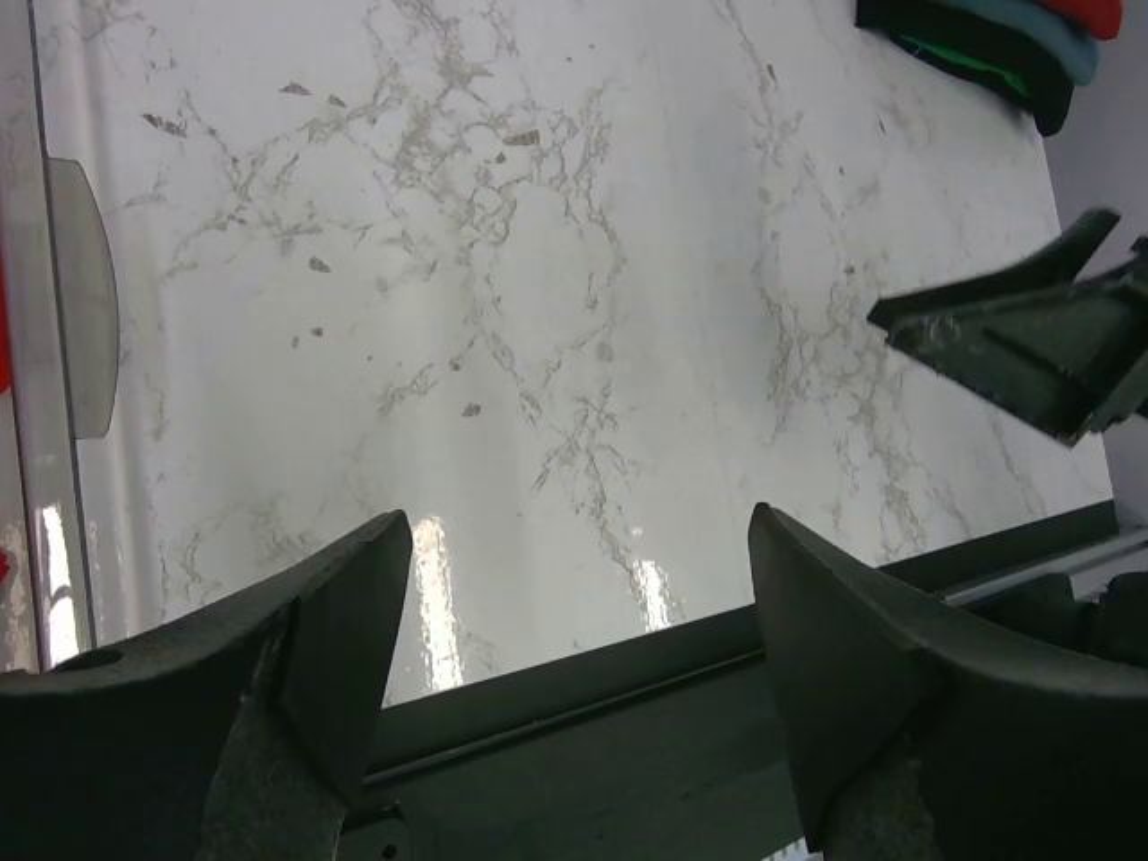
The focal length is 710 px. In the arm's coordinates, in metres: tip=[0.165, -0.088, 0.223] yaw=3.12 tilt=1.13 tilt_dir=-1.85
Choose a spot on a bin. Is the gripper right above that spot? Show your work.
Bin: at (76, 521)
Spot straight below the gripper: (360, 546)
Error right in the picture ≈ -0.114 m
Error up in the picture ≈ 0.009 m
Picture right, in the arm's axes = (cos(yaw), sin(yaw)) = (cos(3.12), sin(3.12)) = (-1.000, 0.022)
Picture up, in the arm's axes = (-sin(yaw), cos(yaw)) = (-0.022, -1.000)
Move = error right · picture right + error up · picture up = -0.114 · (-1.000, 0.022) + 0.009 · (-0.022, -1.000) = (0.114, -0.012) m
Goal = tip + move = (0.165, -0.088) + (0.114, -0.012) = (0.279, -0.100) m
Distance to move = √(0.114² + (-0.012)²) = 0.115 m
Lined up (within 0.02 m)? 0.115 ≥ 0.02, so no
